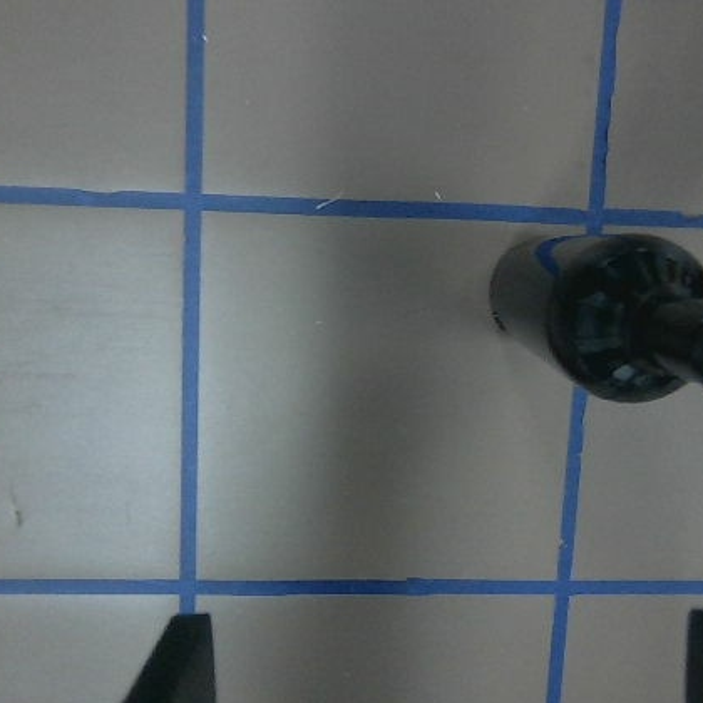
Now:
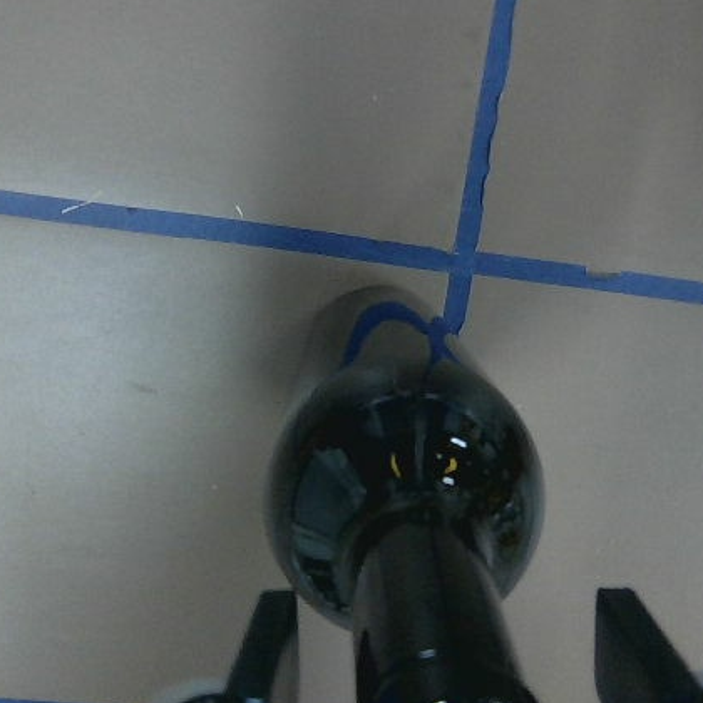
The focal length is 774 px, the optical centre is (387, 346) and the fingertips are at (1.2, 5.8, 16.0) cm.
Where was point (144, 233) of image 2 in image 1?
[373, 218]
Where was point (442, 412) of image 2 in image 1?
[652, 257]
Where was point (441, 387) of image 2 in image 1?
[644, 245]
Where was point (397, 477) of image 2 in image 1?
[638, 288]
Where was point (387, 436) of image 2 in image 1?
[622, 275]
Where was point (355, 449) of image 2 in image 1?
[607, 287]
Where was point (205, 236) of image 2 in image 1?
[415, 216]
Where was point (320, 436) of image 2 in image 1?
[576, 292]
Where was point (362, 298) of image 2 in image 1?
[529, 244]
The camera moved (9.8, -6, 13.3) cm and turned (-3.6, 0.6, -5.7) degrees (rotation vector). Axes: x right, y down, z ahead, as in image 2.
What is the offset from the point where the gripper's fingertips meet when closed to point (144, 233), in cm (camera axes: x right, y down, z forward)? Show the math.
In image 1: (373, 218)
Lens distortion: small
Corrected for the turn = (373, 218) rotated by (3.6, -0.6, 5.7) degrees = (380, 166)
Disparity in x = 380 - 144 = 236 px
Pixels from centre = 380 - 387 = -7 px
Depth = (focal length * move right - pixels from centre * move ahead) / disparity = (774 * 9.8 - (-7) * 13.3) / 236 = (7585.2 - (-93.1)) / 236 = 7678.3 / 236 = 32.5 cm
Right of the camera = (x - centre x) * depth / focal length = (144 - 387) * 32.5 / 774 = -10.2 cm
Down from the camera = (y - centre y) * depth / focal length = (233 - 346) * 32.5 / 774 = -4.7 cm
Offset = (right, down, depth) - fingertips = (-10.2, -4.7, 32.5) - (1.2, 5.8, 16.0) = (-11.4, -10.5, 16.5) cm
Between the fingers? no
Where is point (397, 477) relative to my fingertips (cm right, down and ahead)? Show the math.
In image 1: (638, 288)
Lens distortion: small
Corrected for the turn = (638, 288) rotated by (3.6, -0.6, 5.7) degrees = (637, 264)
Disparity in x = 637 - 397 = 240 px
Pixels from centre = 637 - 387 = 250 px
Depth = (focal length * move right - pixels from centre * move ahead) / disparity = (774 * 9.8 - 250 * 13.3) / 240 = (7585.2 - 3325) / 240 = 4260.2 / 240 = 17.8 cm
Right of the camera = (x - centre x) * depth / focal length = (397 - 387) * 17.8 / 774 = 0.2 cm
Down from the camera = (y - centre y) * depth / focal length = (477 - 346) * 17.8 / 774 = 3.0 cm
Offset = (right, down, depth) - fingertips = (0.2, 3.0, 17.8) - (1.2, 5.8, 16.0) = (-1.0, -2.8, 1.8) cm
Between the fingers? no
